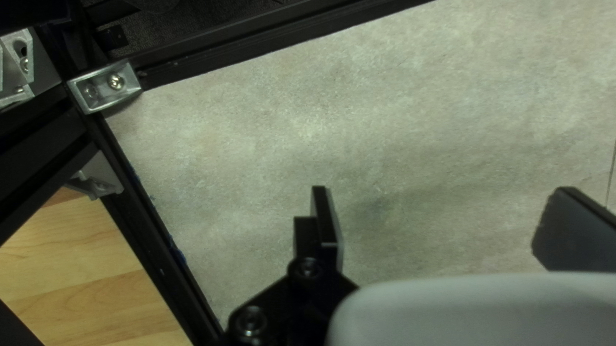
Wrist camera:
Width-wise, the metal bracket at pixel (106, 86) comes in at 2.0 cm.
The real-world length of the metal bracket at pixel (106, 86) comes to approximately 3.4 cm.
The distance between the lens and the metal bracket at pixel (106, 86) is 21.2 cm.
